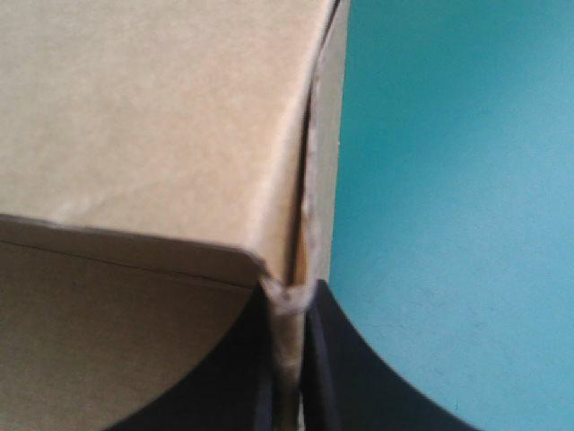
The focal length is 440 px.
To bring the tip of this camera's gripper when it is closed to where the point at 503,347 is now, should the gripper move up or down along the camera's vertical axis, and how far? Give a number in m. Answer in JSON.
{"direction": "down", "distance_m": 0.047}

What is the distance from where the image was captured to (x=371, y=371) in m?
0.077

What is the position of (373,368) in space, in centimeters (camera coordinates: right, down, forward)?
(1.5, 3.0, 7.8)

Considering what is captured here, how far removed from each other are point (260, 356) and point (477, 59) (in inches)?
12.54

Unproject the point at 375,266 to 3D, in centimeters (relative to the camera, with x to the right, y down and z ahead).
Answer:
(5.2, 4.2, 25.9)

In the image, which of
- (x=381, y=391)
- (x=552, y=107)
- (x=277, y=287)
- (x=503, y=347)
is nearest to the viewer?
(x=381, y=391)

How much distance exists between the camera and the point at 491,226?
0.265 m

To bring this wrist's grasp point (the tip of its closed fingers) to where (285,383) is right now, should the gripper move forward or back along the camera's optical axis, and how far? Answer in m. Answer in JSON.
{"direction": "back", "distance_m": 0.024}

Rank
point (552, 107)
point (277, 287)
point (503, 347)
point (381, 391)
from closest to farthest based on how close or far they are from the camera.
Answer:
1. point (381, 391)
2. point (277, 287)
3. point (503, 347)
4. point (552, 107)

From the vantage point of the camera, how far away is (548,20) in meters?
0.343

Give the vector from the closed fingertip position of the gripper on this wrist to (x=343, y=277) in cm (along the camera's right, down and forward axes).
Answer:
(3.2, 1.6, 13.7)

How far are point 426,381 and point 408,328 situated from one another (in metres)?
0.027

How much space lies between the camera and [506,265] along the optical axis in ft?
0.831

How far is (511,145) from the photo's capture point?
0.292 meters

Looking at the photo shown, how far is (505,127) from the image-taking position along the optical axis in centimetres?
30.0

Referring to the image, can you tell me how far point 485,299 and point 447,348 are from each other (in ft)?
0.118

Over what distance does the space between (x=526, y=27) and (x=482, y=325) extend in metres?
0.237

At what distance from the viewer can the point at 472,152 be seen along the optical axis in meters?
0.293

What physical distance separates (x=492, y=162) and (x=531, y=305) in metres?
0.093

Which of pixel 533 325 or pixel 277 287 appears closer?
pixel 277 287

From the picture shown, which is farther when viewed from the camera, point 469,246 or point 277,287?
point 469,246

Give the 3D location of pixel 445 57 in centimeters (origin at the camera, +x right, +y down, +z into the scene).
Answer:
(12.0, -10.4, 33.7)

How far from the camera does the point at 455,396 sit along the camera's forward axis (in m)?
0.222

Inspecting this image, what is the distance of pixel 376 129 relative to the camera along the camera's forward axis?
1.020 feet

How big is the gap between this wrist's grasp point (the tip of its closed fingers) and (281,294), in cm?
2.6

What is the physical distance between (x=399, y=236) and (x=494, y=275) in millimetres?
55
